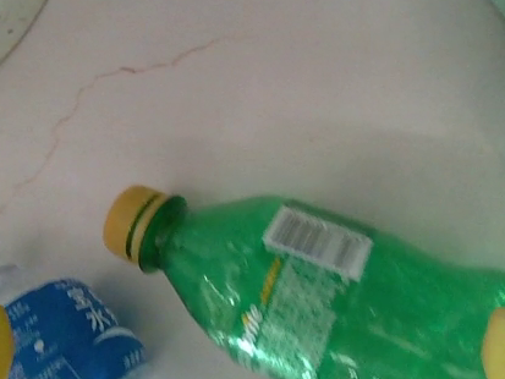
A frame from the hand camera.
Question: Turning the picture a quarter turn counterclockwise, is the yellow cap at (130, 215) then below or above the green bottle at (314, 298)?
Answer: below

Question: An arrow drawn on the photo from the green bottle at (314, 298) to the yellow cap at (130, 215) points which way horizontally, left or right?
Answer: left

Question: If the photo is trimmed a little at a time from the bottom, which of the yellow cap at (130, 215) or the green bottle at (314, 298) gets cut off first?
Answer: the green bottle

